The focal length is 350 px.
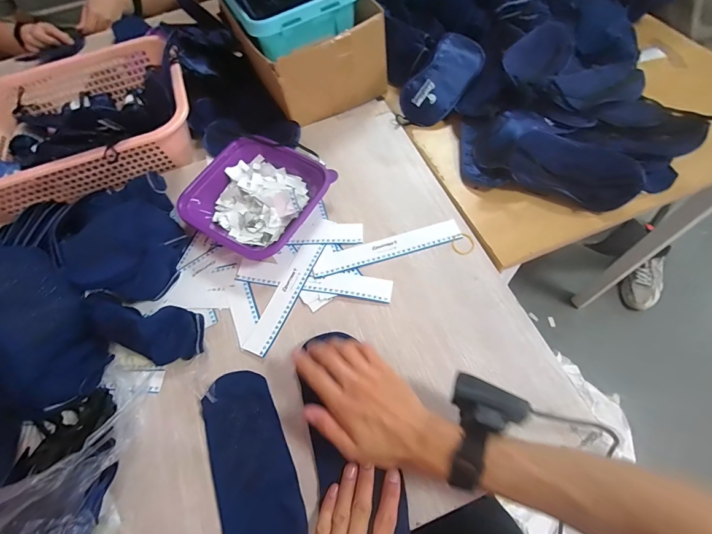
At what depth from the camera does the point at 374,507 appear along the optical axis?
1.153 ft

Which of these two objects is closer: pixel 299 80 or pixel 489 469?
pixel 489 469

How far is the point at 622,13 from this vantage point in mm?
673

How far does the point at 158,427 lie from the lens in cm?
41.3

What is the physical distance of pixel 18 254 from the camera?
1.444 ft

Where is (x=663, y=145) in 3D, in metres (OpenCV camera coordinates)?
(0.435, -0.172, 0.493)

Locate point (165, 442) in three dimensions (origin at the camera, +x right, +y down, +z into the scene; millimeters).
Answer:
(-222, 204, 405)

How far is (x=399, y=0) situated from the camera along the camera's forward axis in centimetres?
69.1

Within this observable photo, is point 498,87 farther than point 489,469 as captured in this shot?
Yes

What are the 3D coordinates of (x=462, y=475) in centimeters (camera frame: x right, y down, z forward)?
(9.5, 18.7, 31.1)

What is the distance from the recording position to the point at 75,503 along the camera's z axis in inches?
13.12

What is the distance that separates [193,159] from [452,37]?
0.51 m

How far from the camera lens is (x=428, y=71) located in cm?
59.9

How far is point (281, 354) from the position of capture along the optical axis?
43.9 centimetres

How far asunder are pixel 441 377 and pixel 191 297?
0.35 metres

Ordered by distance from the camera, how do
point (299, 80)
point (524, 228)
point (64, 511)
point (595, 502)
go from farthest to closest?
point (299, 80) → point (524, 228) → point (64, 511) → point (595, 502)

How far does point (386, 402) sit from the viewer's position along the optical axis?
1.126ft

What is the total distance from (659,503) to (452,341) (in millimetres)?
223

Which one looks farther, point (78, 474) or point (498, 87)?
point (498, 87)

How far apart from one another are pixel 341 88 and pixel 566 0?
46.6 centimetres

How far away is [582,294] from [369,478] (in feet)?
3.60

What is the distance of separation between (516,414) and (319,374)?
0.19 meters

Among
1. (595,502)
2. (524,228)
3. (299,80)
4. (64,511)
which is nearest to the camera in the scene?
(595,502)
